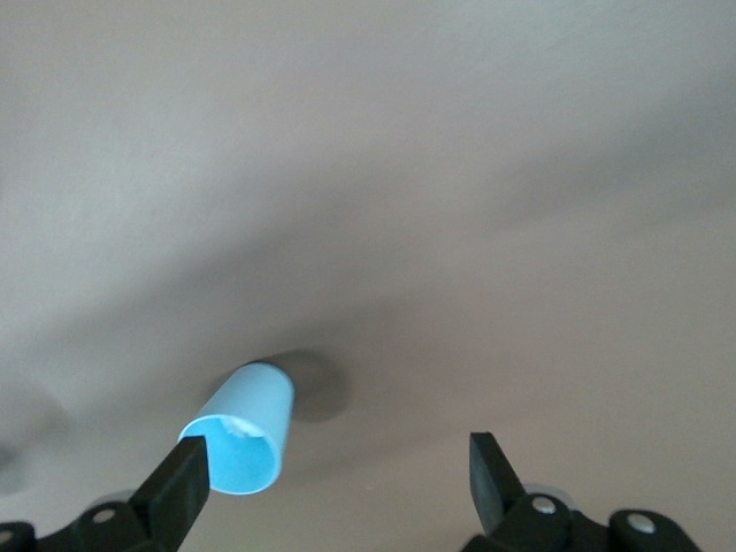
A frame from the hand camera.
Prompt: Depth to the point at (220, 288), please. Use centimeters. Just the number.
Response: 35.5

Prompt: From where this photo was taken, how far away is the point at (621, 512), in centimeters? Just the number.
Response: 10.1

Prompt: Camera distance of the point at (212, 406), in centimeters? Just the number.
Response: 30.7

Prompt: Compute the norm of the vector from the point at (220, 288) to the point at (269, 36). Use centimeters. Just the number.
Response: 18.6

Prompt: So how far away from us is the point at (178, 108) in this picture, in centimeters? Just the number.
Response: 30.8

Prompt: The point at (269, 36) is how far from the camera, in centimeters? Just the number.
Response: 28.4

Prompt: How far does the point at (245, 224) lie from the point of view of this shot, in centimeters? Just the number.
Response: 33.3

